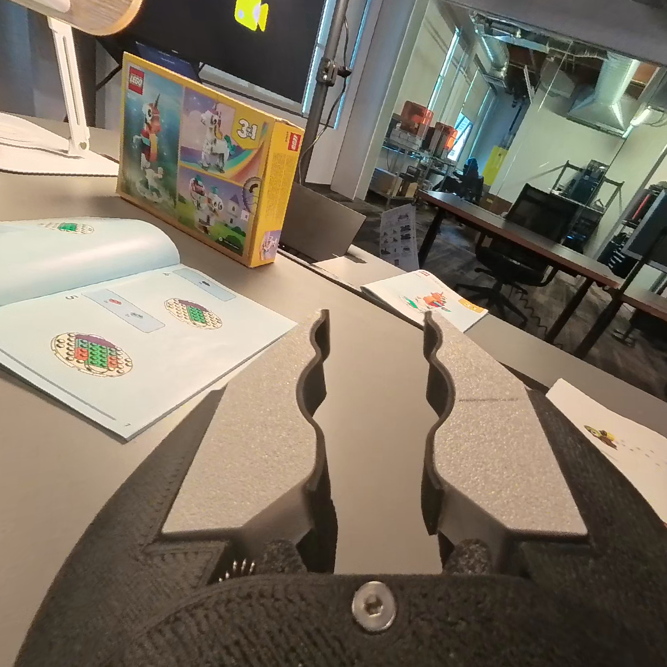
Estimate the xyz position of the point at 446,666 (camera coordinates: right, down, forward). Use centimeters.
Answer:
(1.4, 4.0, 4.2)

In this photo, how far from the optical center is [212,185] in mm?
399

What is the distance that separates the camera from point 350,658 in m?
0.044

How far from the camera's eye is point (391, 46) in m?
4.542

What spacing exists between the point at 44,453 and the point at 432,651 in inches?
7.54

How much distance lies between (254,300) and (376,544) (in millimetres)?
238

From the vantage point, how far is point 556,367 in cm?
43.4

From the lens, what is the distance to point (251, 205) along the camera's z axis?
1.259 ft

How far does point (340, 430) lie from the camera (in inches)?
9.35

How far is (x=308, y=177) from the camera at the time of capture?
5.029 metres

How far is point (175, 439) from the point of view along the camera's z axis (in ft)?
0.279

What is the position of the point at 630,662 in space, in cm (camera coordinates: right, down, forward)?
(3.6, 4.0, 3.9)

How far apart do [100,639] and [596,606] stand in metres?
0.069

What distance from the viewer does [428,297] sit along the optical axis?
49.7cm

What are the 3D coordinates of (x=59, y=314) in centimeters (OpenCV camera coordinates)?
(-16.6, -1.1, 25.7)

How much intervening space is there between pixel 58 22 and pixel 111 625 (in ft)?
1.920

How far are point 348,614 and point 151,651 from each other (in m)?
0.024
